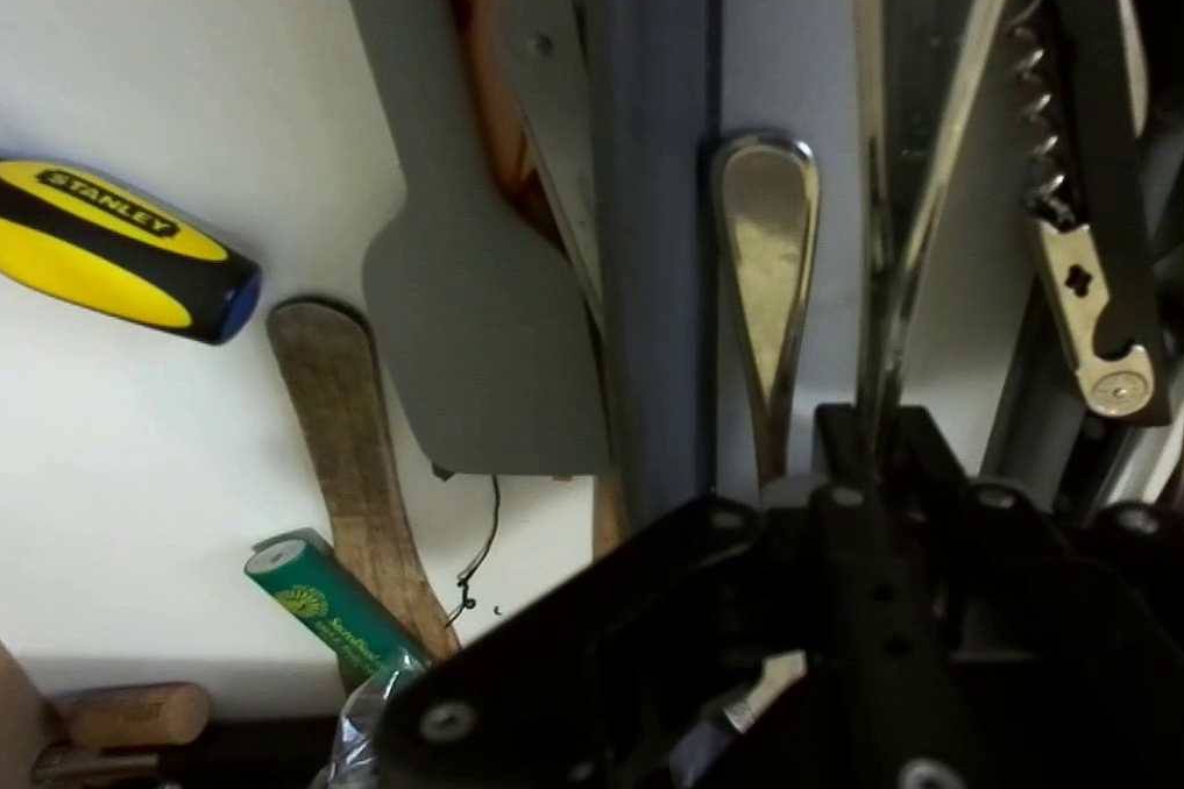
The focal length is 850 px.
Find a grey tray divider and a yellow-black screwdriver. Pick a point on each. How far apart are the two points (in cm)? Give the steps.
Grey tray divider: at (659, 241), depth ~ 17.9 cm
Yellow-black screwdriver: at (101, 241), depth ~ 19.3 cm
Offset across the image ~ 12.7 cm
Depth offset = 19.3 - 17.9 = 1.4 cm
Straight-line distance = sqrt(offset across the image**2 + depth offset**2) = sqrt(12.7**2 + 1.4**2) = 12.8 cm
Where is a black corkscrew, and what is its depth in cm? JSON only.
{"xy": [1097, 300], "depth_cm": 19.5}
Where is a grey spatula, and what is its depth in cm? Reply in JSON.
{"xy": [486, 335], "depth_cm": 21.9}
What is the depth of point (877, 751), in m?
0.072
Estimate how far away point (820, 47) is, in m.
0.180
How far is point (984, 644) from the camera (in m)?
0.114
